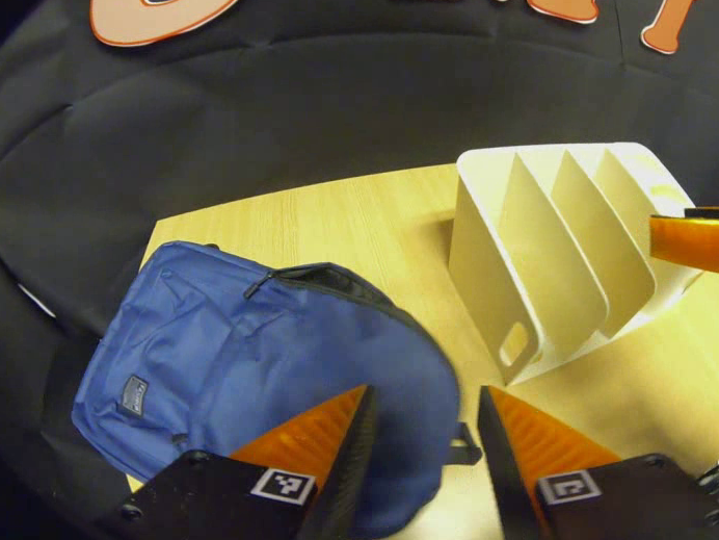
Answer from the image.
Straight-line distance, the blue fabric schoolbag at <245, 368> to the white plastic bookshelf at <556, 253>: 35 cm.
Between the pale wooden bench at <370, 210> and the white plastic bookshelf at <556, 253>, the one that comes first in depth is the white plastic bookshelf.
Relative to the camera, the blue fabric schoolbag at <245, 368> sits at a depth of 30 cm.
In this image, the depth of the surface at <214, 177> is roughly 55 cm.
From the camera's viewpoint, the farther of the surface at <458, 107> and the surface at <239, 81> is the surface at <458, 107>.
In this image, the depth of the surface at <441, 245> is roughly 51 cm.
